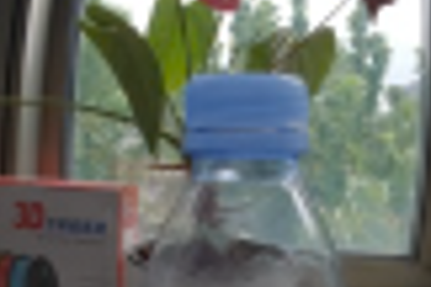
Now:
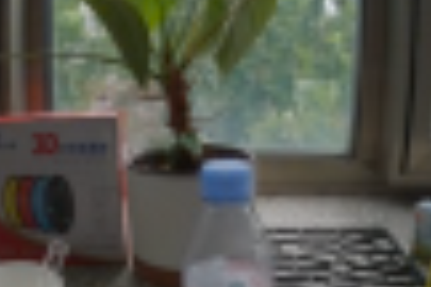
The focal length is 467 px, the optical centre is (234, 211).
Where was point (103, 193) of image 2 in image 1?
out of view
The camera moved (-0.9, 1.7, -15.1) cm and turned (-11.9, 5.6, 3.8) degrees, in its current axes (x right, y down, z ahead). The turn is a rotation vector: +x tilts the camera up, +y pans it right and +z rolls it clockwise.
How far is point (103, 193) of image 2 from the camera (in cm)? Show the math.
Match in image 1: out of view, so can't triangulate
Depth by eye ≈ 60.1 cm
